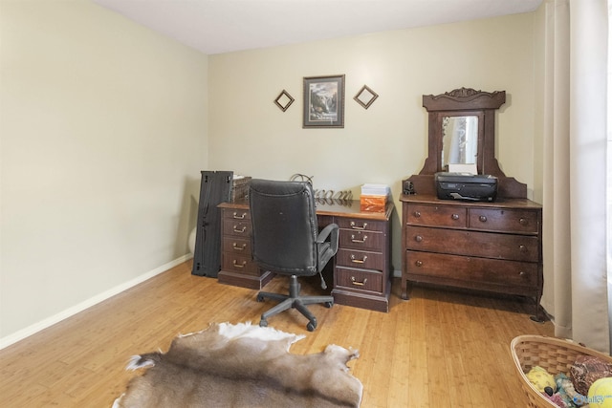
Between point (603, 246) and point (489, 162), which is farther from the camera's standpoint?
point (489, 162)

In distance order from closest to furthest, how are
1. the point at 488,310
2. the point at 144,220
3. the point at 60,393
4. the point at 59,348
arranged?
the point at 60,393
the point at 59,348
the point at 488,310
the point at 144,220

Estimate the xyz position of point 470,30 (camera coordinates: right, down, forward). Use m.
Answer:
(1.51, -1.59, 2.85)

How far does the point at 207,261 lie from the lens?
10.7 ft

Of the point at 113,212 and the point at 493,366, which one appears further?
the point at 113,212

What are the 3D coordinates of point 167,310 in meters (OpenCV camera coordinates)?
(-1.12, 0.86, 2.51)

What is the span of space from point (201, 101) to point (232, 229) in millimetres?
1764

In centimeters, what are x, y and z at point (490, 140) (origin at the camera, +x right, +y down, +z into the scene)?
(167, -57, 283)

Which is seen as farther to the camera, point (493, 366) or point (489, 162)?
point (489, 162)

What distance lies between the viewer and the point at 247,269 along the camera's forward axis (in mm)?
2996

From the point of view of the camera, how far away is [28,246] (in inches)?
85.0

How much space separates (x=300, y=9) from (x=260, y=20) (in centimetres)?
44

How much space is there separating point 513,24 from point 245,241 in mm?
3095

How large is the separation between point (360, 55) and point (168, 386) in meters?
3.17

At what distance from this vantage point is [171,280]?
3.11m

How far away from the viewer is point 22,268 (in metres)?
2.13

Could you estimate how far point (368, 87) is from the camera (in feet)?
10.4

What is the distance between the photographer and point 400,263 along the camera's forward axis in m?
3.21

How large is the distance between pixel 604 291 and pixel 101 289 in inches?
139

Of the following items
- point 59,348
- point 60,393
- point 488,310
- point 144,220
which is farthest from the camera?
point 144,220

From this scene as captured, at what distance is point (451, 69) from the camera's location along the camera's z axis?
9.60 ft

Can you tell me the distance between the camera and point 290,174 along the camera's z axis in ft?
11.7

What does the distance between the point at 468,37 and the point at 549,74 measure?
1051mm
